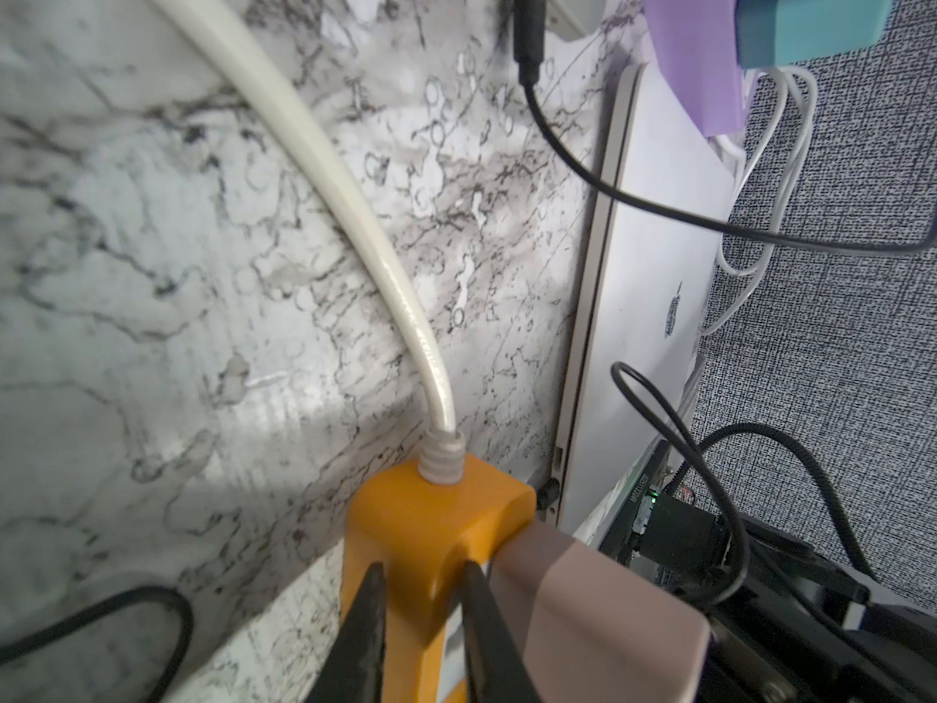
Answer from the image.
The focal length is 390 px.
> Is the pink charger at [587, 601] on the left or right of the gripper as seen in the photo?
right
